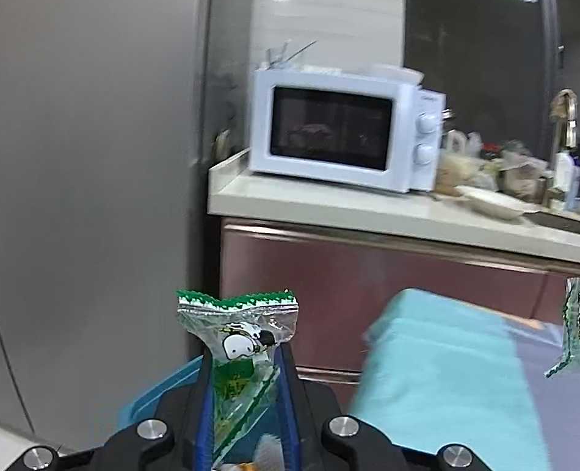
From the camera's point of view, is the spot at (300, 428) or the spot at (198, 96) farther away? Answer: My answer is the spot at (198, 96).
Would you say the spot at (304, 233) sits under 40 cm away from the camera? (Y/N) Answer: N
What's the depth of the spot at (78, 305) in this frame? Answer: 79.7 cm.
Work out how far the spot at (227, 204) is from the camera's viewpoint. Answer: 77.3 cm.
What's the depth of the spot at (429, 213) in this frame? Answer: I'd estimate 79.3 cm.
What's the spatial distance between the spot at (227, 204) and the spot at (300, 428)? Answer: Approximately 71.7 cm.
